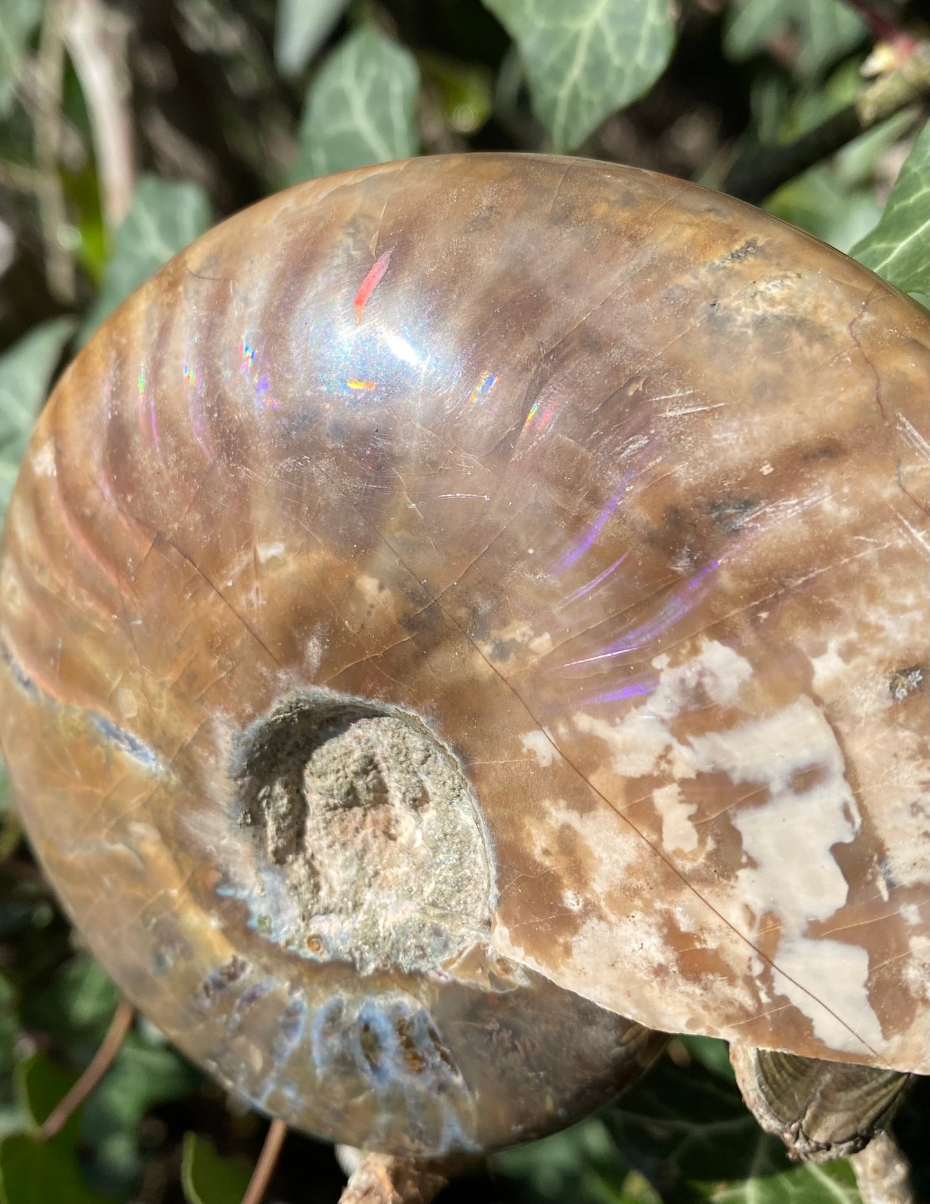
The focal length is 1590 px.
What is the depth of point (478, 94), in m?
0.343
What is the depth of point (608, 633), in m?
0.160
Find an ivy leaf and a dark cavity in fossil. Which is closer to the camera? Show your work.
Ivy leaf: at (148, 240), depth ≈ 26.8 cm
Dark cavity in fossil: at (360, 837), depth ≈ 18.8 cm
Comparison: 18.8 < 26.8
Closer to the camera: dark cavity in fossil
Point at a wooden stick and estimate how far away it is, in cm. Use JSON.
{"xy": [91, 1072], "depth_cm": 25.0}
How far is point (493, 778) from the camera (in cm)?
16.8
